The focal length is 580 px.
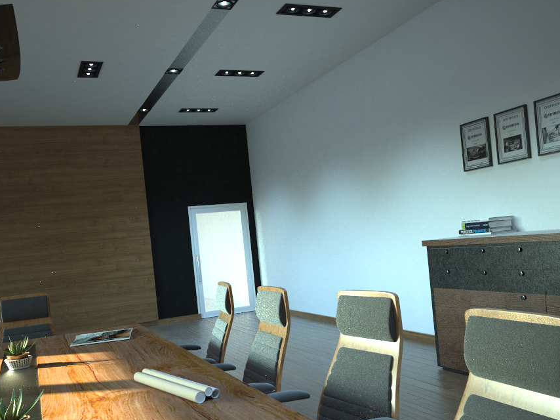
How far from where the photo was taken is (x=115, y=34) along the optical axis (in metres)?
6.31

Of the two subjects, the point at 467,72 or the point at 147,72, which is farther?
the point at 147,72

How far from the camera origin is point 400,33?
6.94m

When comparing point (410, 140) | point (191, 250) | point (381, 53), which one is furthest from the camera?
point (191, 250)

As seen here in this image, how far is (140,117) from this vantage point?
1026 centimetres

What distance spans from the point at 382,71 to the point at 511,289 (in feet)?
11.9

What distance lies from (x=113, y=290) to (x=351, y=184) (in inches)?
192

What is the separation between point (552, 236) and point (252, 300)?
7.88m

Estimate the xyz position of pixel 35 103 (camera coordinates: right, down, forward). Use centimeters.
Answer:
(-361, -156, 866)

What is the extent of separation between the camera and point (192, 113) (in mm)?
10290

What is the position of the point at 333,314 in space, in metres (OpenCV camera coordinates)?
(0.83, 1.60, 8.89)

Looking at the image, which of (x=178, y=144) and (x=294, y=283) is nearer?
(x=294, y=283)

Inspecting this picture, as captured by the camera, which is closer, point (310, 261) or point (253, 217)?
point (310, 261)

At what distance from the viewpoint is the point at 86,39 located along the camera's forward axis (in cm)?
636

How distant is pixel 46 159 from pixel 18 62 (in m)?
7.15

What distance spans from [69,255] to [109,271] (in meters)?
0.73

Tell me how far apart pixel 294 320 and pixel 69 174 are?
4.67m

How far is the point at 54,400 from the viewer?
7.86ft

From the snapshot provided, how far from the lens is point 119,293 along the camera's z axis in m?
10.4

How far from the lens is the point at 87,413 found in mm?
2144

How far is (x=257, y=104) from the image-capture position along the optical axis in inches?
399

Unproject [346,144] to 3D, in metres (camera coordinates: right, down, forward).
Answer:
(0.93, -0.91, 8.22)

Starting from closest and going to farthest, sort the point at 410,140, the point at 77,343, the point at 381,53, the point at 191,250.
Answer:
the point at 77,343
the point at 410,140
the point at 381,53
the point at 191,250
